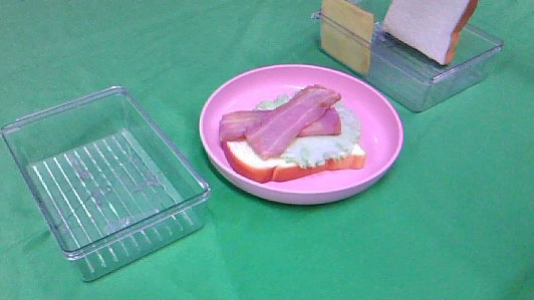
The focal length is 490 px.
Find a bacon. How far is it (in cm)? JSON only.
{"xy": [280, 125], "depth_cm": 51.3}
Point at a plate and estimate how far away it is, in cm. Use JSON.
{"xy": [256, 85], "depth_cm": 58.1}
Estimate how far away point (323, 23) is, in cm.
63.6
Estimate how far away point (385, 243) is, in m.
0.454
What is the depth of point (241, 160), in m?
0.496
